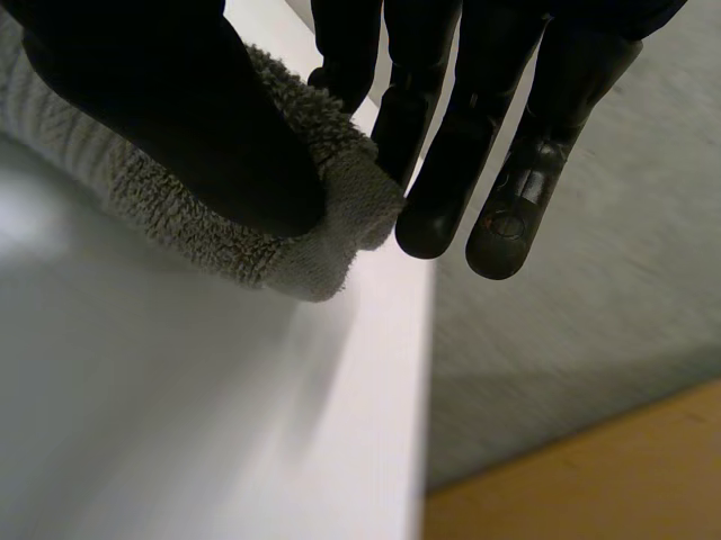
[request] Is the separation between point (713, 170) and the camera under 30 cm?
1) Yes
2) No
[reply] 2
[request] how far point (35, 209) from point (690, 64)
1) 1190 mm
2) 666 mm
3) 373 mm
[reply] 2
